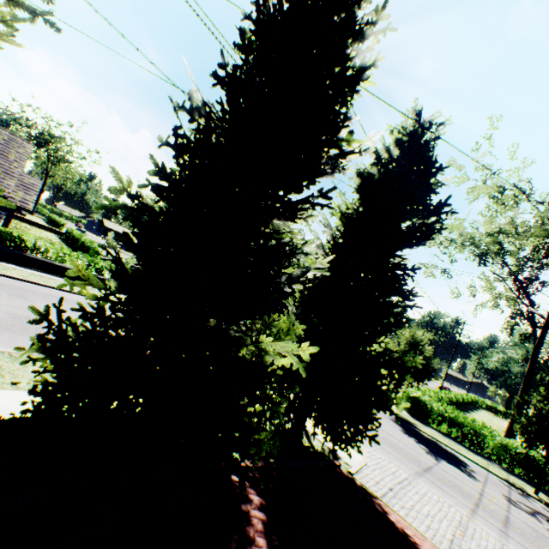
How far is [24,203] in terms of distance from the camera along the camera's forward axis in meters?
18.3

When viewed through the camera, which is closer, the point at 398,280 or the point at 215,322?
the point at 215,322

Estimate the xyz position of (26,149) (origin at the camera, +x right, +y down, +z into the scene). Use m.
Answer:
(-18.63, -9.36, 20.59)

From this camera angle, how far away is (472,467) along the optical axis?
14.9 metres

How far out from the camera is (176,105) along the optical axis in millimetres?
5066

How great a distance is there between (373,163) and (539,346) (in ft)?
70.3

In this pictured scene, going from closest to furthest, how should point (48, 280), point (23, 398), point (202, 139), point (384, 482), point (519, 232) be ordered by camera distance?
point (202, 139) < point (23, 398) < point (384, 482) < point (48, 280) < point (519, 232)

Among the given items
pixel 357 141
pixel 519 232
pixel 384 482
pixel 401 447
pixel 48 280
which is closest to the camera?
pixel 357 141

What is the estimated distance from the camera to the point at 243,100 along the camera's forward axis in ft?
14.8

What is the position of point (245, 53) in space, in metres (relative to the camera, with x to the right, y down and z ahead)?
(-0.46, -3.57, 4.44)

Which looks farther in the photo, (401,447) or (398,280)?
(401,447)

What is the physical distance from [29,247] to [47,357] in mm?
18208

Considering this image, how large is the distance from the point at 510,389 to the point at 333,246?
9039cm

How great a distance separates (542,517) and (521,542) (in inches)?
200

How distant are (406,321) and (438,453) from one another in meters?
11.7

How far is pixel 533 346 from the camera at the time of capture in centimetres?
2062

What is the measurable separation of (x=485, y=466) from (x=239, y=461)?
19.1 m

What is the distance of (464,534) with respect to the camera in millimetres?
7984

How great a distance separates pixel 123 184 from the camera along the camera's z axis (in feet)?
14.4

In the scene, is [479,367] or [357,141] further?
[479,367]

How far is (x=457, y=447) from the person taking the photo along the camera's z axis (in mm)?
17500

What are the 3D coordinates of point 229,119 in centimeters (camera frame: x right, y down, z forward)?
(-77, -266, 471)

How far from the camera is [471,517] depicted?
365 inches
